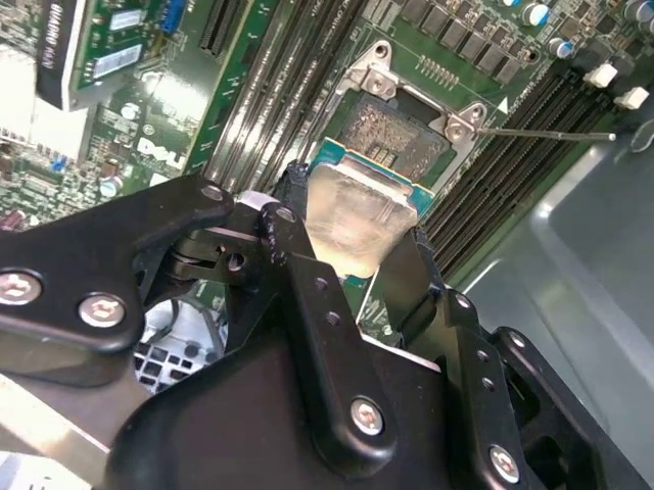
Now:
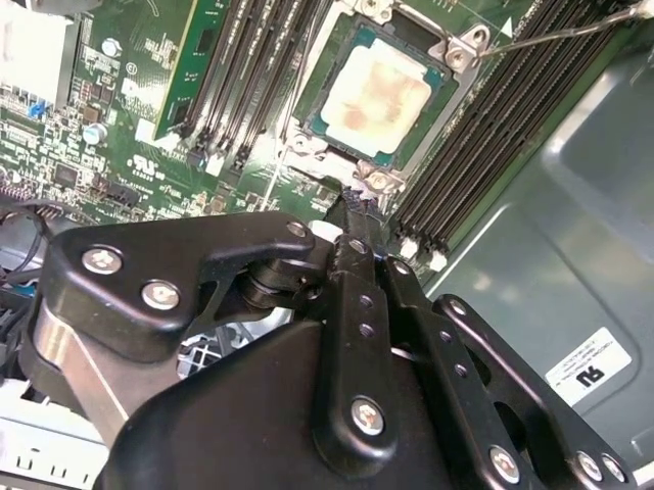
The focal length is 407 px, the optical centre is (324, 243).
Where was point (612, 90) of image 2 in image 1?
[599, 163]
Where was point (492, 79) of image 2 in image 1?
[487, 150]
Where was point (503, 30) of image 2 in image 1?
[499, 107]
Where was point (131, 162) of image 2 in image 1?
hidden
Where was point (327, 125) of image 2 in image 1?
hidden
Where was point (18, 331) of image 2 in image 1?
hidden
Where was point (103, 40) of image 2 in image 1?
[123, 105]
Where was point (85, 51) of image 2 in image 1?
[105, 113]
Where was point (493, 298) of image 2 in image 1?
hidden
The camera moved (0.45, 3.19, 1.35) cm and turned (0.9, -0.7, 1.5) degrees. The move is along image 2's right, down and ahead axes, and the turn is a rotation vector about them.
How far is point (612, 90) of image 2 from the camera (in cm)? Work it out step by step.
Same point in image 1: (599, 163)
Lens distortion: small
With the camera's turn undone = (599, 163) rotated by (-0.9, 0.7, -1.5) degrees = (603, 162)
Disparity in y = 162 − 90 = 72 px
Pixels from centre = 162 − 243 = -81 px
Depth = (focal length × move down − pixels from centre × move ahead) / disparity = (407 × 3.19 − (-81) × 1.35) / 72 = (1298.33 − (-109.35)) / 72 = 1407.68 / 72 = 19.6 cm
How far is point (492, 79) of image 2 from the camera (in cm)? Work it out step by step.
Same point in image 1: (487, 150)
Lens distortion: small
With the camera's turn undone = (487, 150) rotated by (-0.9, 0.7, -1.5) degrees = (490, 152)
Disparity in y = 152 − 79 = 73 px
Pixels from centre = 152 − 243 = -91 px
Depth = (focal length × move down − pixels from centre × move ahead) / disparity = (407 × 3.19 − (-91) × 1.35) / 73 = (1298.33 − (-122.85)) / 73 = 1421.18 / 73 = 19.5 cm
